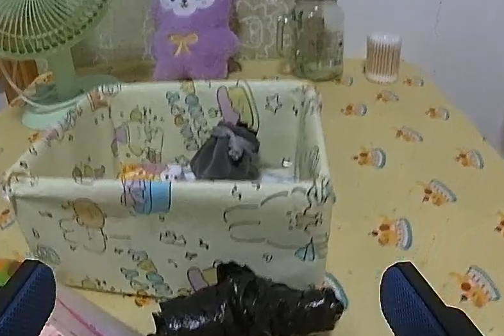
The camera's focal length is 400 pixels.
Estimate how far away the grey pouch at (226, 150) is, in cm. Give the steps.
True span ≈ 4.8 cm
Endpoints: (197, 150), (258, 150)
Span in the image = 258 - 197 = 61 px
Distance = focal length × true span / span in the image = 400 × 4.8 / 61 = 31.5 cm
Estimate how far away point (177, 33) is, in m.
0.574
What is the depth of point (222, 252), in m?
0.219
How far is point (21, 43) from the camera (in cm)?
42.4
